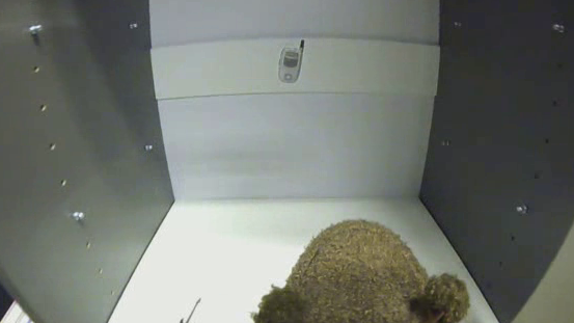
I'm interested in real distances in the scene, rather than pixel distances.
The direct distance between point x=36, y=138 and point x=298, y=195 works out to 33.5 cm.
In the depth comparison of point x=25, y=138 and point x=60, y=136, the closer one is point x=25, y=138.
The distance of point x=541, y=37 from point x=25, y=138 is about 35.3 cm.
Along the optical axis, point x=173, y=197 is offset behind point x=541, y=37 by 26.9 cm.
